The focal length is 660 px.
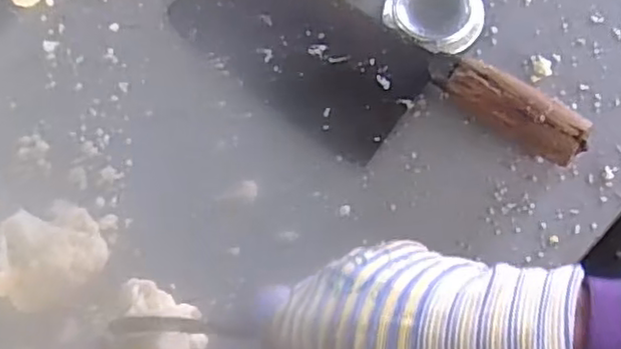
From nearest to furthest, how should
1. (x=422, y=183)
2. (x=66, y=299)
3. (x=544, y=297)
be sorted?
(x=544, y=297)
(x=66, y=299)
(x=422, y=183)

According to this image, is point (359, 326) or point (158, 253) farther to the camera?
point (158, 253)

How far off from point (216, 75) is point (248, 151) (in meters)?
0.058

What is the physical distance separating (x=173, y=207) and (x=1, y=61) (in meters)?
0.157

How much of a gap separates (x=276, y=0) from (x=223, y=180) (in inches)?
4.90

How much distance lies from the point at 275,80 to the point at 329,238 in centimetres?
10.6

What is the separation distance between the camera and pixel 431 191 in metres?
0.376

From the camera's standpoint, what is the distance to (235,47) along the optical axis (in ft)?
1.385

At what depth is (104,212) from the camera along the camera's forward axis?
0.389 m

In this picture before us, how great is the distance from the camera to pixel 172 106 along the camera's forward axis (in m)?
0.415

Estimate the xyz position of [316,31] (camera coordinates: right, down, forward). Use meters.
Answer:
(0.004, -0.090, 0.415)

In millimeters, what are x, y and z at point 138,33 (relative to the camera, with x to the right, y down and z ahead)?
(-111, -92, 438)

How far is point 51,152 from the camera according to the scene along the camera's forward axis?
0.407 m

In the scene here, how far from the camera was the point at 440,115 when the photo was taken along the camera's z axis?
1.276ft

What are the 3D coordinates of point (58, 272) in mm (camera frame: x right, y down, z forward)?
(-125, 49, 343)

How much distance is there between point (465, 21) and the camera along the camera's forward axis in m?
0.409

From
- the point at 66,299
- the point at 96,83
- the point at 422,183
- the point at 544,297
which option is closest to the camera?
the point at 544,297

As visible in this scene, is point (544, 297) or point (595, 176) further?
point (595, 176)

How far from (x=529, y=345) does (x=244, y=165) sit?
0.209m

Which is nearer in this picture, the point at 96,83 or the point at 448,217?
the point at 448,217

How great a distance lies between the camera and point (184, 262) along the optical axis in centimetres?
37.4

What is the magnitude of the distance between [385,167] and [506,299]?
5.84 inches

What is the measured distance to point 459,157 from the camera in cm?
38.1
